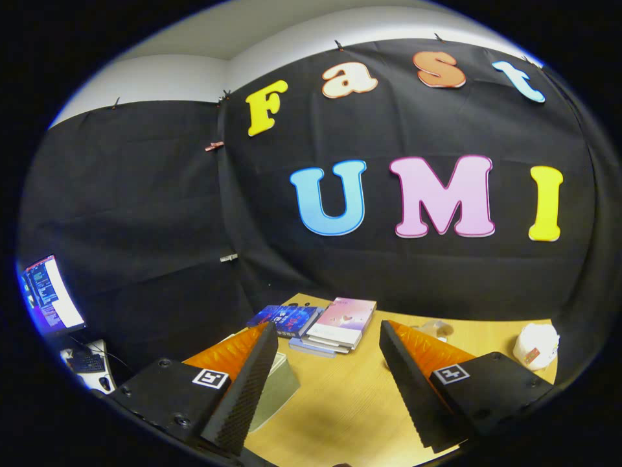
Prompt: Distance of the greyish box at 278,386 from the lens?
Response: Around 36.0 cm.

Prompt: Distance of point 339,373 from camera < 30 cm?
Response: No.

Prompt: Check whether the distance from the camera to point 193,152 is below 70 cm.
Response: No.

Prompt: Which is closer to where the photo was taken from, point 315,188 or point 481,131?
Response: Point 481,131.

